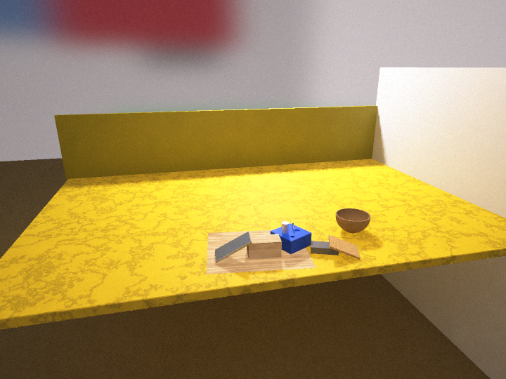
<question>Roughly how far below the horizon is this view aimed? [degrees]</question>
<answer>19°</answer>
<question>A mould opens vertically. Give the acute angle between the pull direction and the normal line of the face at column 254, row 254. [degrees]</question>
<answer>90°</answer>
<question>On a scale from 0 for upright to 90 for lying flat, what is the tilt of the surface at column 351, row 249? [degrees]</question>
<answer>70°</answer>
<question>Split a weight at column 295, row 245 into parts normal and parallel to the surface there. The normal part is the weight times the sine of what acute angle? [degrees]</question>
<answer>0°</answer>
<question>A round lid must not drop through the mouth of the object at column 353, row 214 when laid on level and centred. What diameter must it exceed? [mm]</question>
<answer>112 mm</answer>
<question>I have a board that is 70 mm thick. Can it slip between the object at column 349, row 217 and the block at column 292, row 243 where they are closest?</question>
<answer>yes</answer>
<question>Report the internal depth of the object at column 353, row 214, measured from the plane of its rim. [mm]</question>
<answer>58 mm</answer>
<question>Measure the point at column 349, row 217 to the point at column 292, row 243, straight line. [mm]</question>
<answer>322 mm</answer>
